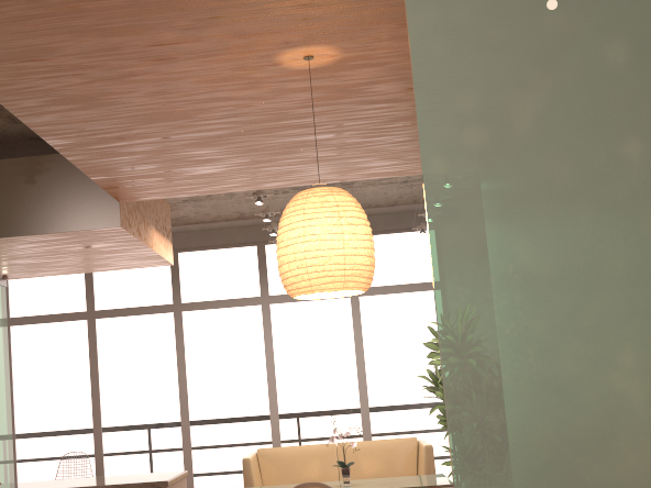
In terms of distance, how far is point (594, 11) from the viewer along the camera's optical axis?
139cm

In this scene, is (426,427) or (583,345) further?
(426,427)

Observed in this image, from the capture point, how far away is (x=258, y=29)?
383 cm

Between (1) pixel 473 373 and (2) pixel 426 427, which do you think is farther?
(2) pixel 426 427

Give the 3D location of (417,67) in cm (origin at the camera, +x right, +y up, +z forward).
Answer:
(13, 25, 138)

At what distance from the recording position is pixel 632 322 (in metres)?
1.33

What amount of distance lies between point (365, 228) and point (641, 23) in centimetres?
263

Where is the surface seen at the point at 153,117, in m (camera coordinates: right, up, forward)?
(-0.86, 0.64, 4.84)

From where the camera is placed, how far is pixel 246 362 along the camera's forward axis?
36.1 ft

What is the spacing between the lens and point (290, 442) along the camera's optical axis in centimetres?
1085

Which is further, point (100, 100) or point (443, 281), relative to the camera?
point (100, 100)

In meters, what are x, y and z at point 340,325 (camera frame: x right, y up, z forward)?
(0.16, -0.93, 11.04)

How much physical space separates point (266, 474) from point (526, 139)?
8619 mm

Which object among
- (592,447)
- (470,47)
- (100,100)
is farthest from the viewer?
(100,100)

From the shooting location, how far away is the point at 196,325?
11.1 metres

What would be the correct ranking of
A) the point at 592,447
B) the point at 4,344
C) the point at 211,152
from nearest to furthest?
1. the point at 592,447
2. the point at 211,152
3. the point at 4,344

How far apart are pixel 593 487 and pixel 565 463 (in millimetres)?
46

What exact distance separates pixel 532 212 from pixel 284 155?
4.59 m

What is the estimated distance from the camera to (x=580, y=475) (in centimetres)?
130

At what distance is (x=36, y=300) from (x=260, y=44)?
794cm

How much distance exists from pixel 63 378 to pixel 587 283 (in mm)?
10350

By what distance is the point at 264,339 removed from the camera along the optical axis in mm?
11027

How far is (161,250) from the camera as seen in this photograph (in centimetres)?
829
